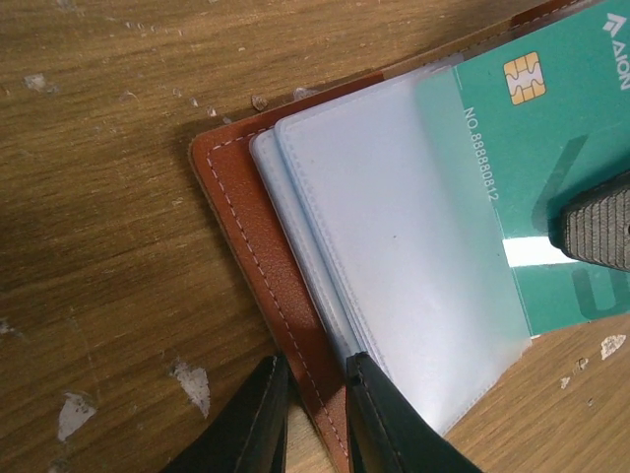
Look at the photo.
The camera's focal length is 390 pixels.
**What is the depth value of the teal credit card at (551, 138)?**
0.101 meters

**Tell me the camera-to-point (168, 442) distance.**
0.088 meters

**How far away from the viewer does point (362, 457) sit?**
0.079 meters

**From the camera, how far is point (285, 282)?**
0.092 meters

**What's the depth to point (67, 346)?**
0.078 meters

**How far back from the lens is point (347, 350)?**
0.096 meters

